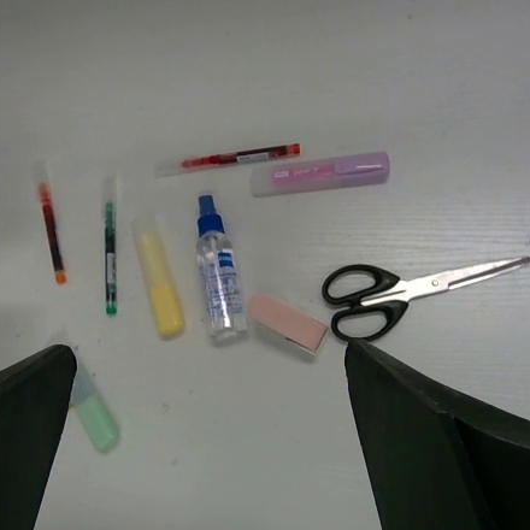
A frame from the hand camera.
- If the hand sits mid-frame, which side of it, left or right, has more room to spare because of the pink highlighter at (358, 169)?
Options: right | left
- left
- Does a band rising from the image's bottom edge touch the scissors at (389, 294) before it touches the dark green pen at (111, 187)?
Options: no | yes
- yes
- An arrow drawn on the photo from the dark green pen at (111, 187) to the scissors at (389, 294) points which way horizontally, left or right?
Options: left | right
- right
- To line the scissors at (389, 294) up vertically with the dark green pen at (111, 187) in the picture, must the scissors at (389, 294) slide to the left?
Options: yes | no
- yes
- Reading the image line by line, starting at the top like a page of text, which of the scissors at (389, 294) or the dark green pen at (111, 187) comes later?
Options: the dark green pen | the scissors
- the scissors
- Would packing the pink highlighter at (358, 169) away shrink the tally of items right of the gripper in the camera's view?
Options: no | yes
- yes
